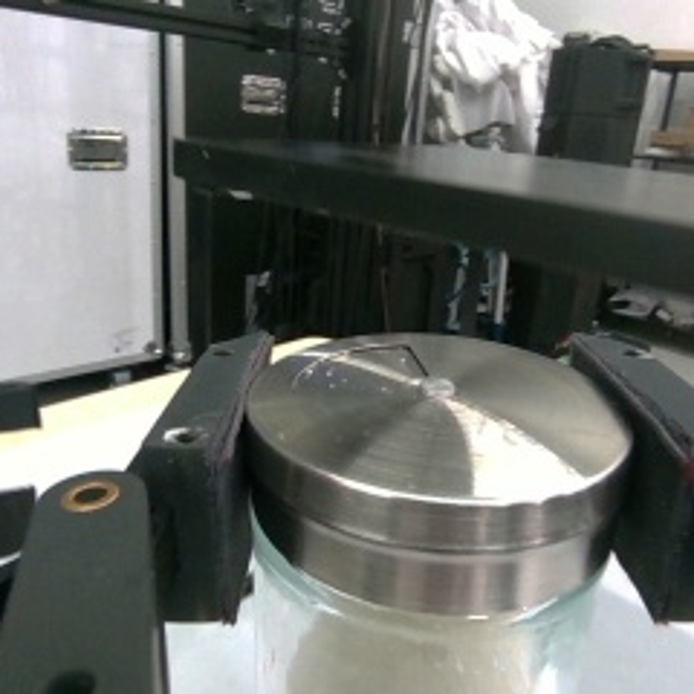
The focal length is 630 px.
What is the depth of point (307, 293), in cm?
202.5
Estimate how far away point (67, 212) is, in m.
1.670
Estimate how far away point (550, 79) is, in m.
2.258
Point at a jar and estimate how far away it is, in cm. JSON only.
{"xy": [440, 443], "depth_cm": 7.6}
